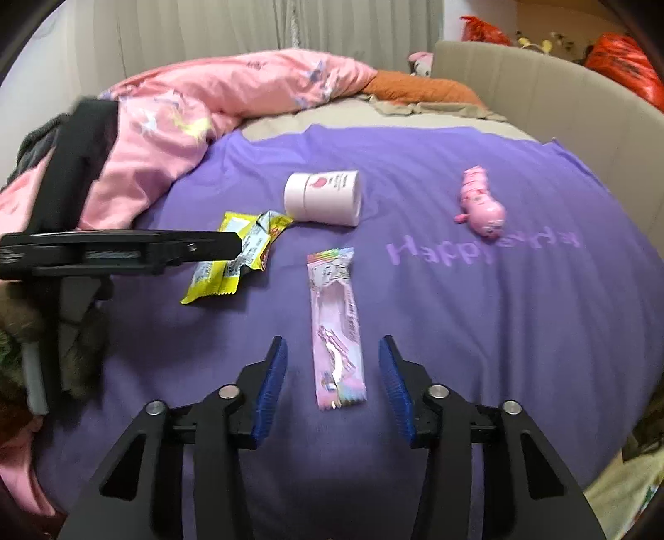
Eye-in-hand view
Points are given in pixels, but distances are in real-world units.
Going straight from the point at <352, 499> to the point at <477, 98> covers 100cm.
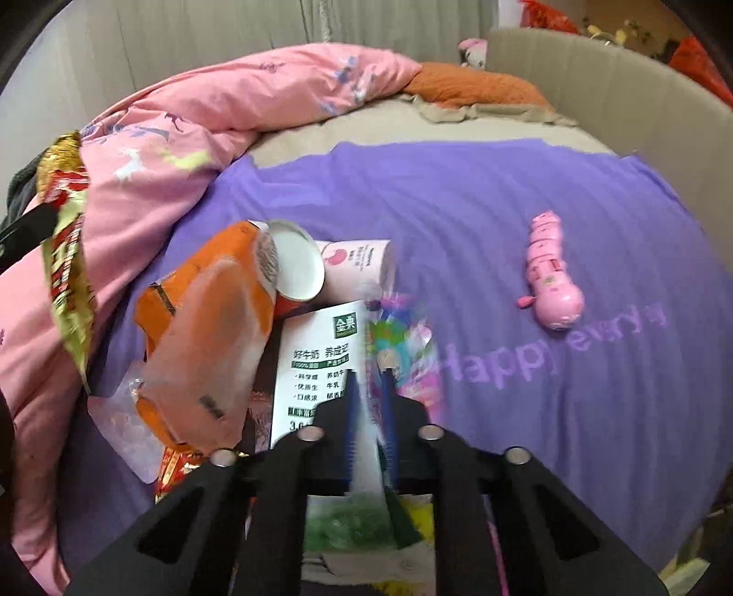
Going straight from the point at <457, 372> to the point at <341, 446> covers 11cm.
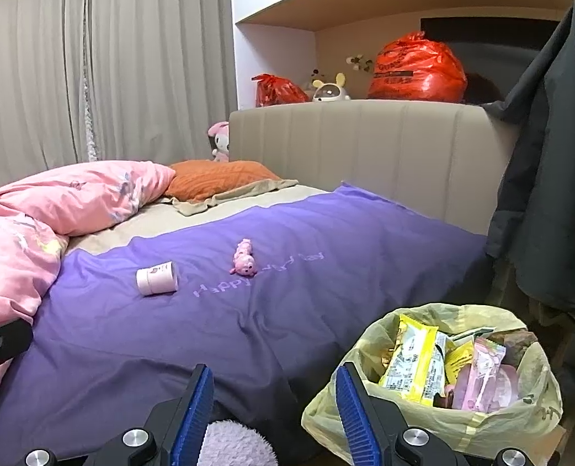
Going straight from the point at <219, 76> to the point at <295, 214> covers 194cm.
